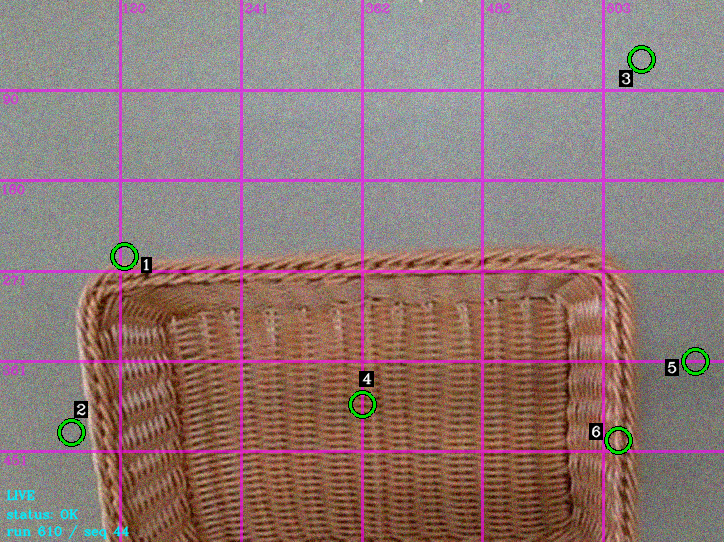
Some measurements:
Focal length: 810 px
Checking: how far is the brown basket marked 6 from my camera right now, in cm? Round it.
48 cm or so.
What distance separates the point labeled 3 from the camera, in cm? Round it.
I'd estimate 52 cm.
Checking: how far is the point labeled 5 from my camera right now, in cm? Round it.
Depth: 53 cm.
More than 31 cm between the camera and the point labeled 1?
Yes
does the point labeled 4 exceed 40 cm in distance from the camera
Yes
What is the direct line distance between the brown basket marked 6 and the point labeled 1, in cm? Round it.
Just about 35 cm.
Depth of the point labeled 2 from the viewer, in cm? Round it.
It's roughly 59 cm from the lens.
